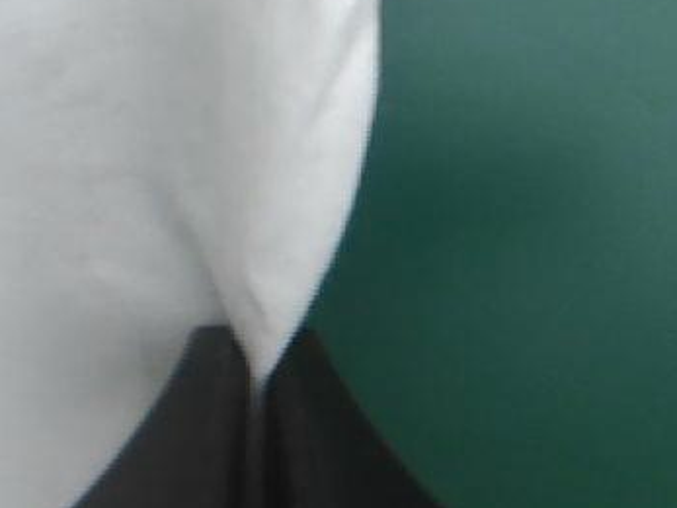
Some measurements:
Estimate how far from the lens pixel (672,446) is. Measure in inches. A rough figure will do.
6
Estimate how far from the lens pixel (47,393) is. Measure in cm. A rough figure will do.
14
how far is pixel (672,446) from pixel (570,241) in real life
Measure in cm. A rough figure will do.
4
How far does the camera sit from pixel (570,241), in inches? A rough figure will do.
6
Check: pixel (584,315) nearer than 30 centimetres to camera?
yes
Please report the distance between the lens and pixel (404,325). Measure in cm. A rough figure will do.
15
